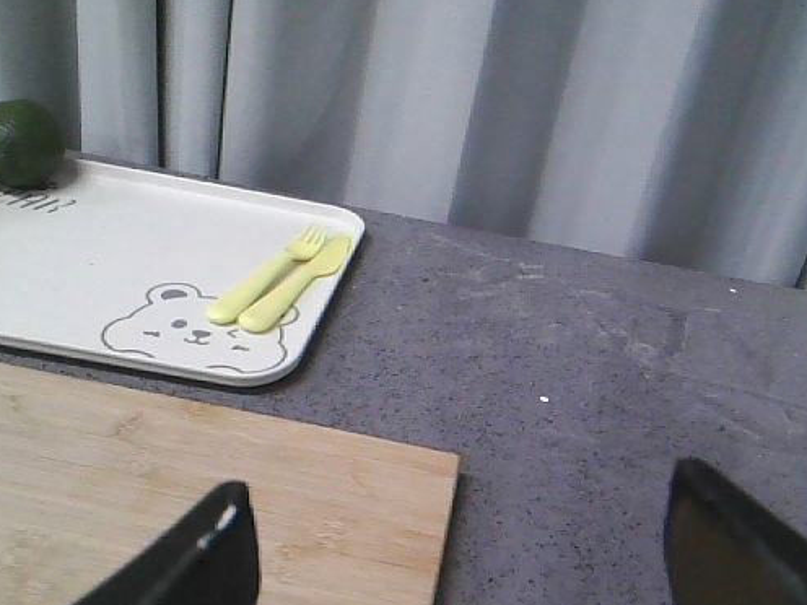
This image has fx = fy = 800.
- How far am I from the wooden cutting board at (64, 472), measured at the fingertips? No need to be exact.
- 0.33 meters
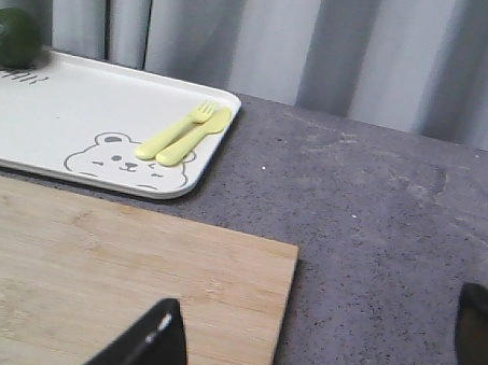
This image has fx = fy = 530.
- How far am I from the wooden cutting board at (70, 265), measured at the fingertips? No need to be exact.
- 0.31 meters
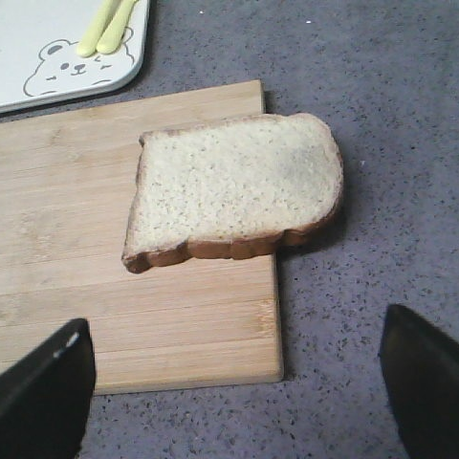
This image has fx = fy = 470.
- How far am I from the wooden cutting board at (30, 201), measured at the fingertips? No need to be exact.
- 0.29 meters
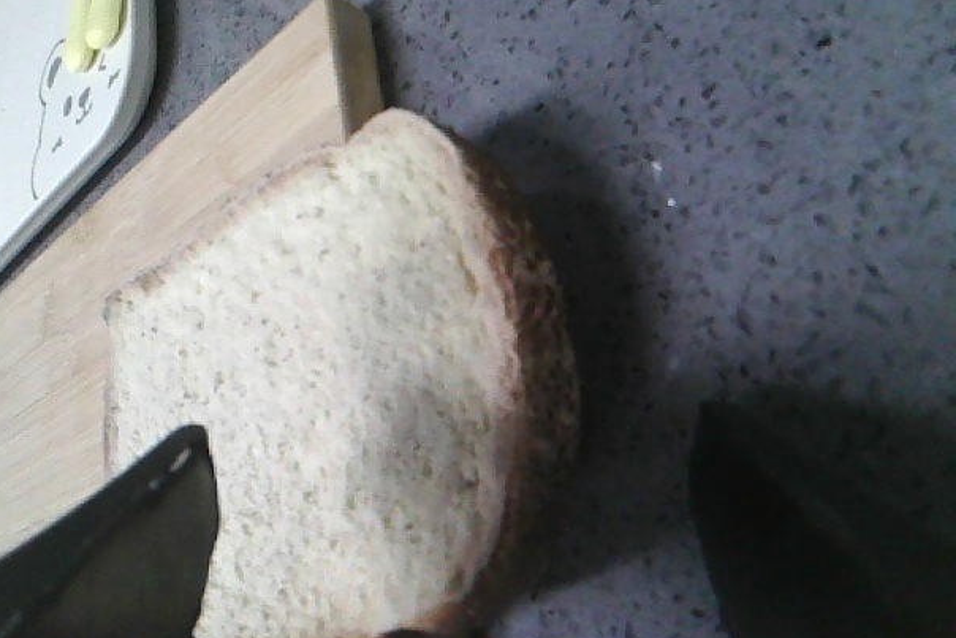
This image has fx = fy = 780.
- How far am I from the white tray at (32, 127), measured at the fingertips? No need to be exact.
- 0.37 meters
